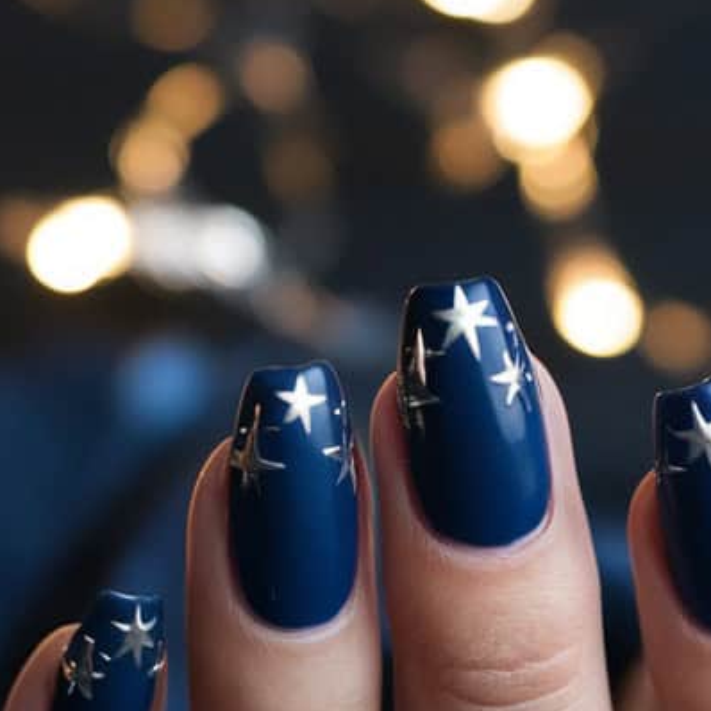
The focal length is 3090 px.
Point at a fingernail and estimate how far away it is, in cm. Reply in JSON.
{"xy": [472, 413], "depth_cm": 20.9}
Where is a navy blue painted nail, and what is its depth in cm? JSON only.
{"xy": [293, 495], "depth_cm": 21.0}
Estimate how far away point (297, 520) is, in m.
0.211
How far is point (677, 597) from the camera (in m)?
0.220
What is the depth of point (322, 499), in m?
0.211
